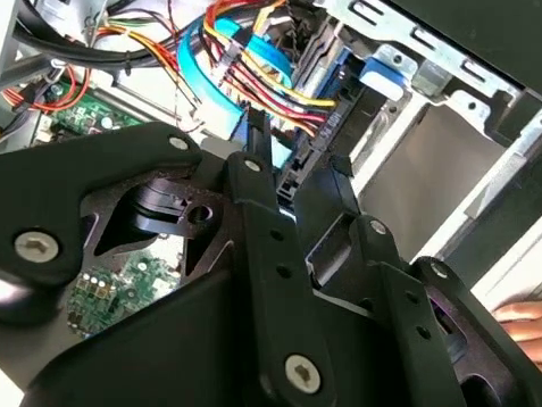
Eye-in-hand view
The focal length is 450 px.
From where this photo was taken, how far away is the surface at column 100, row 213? Depth: 9.3 centimetres.
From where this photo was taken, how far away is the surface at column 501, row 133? Depth: 17.1 centimetres.
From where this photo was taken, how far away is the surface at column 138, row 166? Depth: 9.5 centimetres.
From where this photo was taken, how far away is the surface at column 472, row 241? Depth: 18.9 centimetres.
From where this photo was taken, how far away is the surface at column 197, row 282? Depth: 8.2 centimetres.
